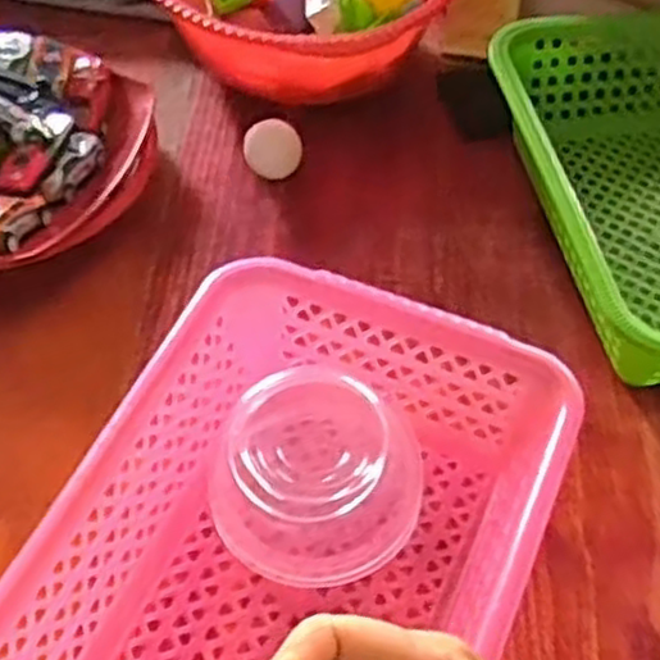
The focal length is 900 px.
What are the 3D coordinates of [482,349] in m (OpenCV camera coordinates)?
(0.083, 0.011, 0.484)

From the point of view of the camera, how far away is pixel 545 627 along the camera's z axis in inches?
18.06

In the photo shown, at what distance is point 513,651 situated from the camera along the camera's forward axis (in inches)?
17.67

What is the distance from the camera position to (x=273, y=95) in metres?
0.70

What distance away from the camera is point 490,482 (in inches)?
19.95

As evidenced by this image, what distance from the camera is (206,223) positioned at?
2.111 feet

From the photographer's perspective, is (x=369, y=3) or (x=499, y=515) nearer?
(x=499, y=515)

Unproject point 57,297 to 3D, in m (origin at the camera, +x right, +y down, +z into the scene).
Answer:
(-0.174, -0.017, 0.605)

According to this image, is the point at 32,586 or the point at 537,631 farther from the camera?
the point at 537,631

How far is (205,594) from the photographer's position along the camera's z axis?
47.0 centimetres

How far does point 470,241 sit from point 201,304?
0.778ft

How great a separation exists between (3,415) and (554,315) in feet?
1.15

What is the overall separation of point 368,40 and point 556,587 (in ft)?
1.36

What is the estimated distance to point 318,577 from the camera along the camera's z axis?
0.48 metres

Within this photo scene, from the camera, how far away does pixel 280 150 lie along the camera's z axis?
2.142 feet

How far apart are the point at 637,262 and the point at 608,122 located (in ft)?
0.44

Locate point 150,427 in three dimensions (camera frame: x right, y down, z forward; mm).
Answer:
(-91, 52, 469)

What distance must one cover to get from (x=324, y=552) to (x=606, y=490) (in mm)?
170

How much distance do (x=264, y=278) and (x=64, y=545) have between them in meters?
0.18

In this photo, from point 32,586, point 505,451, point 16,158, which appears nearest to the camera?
point 32,586

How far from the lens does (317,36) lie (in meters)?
0.68

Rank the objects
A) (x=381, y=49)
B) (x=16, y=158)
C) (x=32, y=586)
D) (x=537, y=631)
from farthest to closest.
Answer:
1. (x=381, y=49)
2. (x=16, y=158)
3. (x=537, y=631)
4. (x=32, y=586)

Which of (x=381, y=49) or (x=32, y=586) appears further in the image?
(x=381, y=49)
